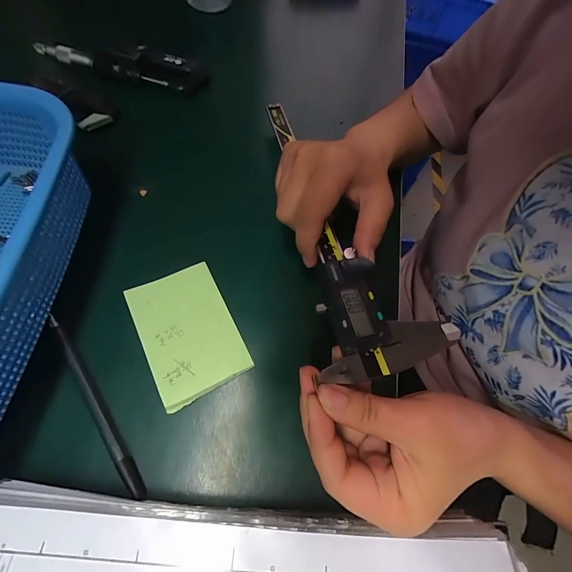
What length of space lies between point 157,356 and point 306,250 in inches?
5.19

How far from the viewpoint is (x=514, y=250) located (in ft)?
0.657

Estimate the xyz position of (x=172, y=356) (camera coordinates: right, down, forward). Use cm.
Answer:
(-8.2, 5.1, 22.2)

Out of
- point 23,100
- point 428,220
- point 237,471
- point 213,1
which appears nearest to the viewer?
point 237,471

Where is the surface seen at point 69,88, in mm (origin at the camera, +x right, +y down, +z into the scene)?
(-213, -194, 302)

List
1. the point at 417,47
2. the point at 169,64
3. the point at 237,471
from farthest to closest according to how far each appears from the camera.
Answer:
the point at 417,47
the point at 169,64
the point at 237,471

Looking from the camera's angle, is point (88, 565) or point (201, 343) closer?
point (88, 565)

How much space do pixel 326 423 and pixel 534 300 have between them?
6.20 inches

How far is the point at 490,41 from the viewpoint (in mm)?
198

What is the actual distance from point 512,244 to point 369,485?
0.565 ft

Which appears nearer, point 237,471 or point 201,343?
point 237,471

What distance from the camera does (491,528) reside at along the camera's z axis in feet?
0.587

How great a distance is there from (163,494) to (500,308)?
0.834 ft

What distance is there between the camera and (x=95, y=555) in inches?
5.91

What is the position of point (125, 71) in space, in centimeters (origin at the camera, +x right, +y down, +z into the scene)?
(-16.7, -22.3, 31.9)

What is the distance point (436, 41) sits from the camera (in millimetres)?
803

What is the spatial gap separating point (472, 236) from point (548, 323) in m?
0.072

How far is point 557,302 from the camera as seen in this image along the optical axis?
0.615ft

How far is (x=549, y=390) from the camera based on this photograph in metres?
0.203

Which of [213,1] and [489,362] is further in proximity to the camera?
[213,1]

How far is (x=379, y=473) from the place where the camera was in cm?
15.3

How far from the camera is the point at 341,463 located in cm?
15.0
